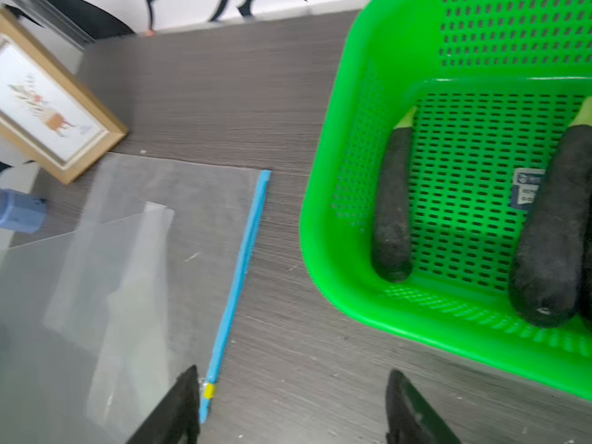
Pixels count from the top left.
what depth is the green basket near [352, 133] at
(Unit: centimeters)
24.8cm
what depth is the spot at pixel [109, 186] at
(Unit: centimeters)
48.5cm
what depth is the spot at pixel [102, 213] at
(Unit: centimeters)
47.8cm
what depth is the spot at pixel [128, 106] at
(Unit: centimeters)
51.7cm
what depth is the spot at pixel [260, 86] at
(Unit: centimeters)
41.3cm
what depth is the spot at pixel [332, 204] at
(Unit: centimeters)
23.5cm
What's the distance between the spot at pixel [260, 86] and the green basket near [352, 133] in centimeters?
21.8cm
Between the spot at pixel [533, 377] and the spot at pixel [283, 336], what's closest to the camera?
the spot at pixel [533, 377]
